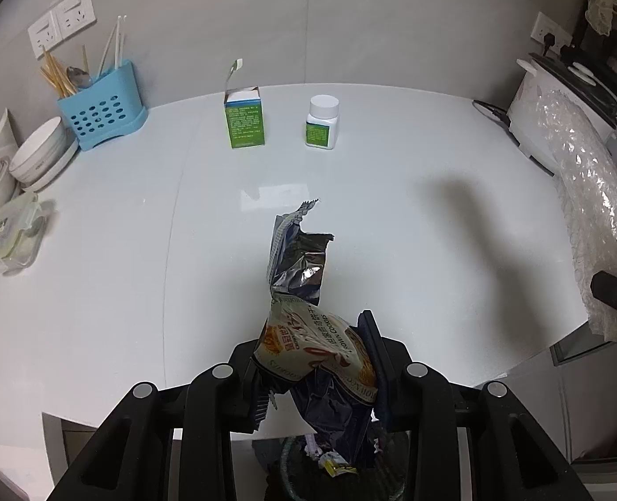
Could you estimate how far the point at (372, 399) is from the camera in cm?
approx. 7.5 cm
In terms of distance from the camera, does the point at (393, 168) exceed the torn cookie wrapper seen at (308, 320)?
yep
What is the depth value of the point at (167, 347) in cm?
approx. 21.4 cm
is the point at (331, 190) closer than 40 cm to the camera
yep
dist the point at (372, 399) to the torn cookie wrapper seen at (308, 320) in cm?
approx. 3.4 cm
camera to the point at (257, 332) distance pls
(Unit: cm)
approx. 22.6 cm
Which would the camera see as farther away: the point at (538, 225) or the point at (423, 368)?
the point at (538, 225)
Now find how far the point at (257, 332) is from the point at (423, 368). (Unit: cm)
approx. 17.5 cm
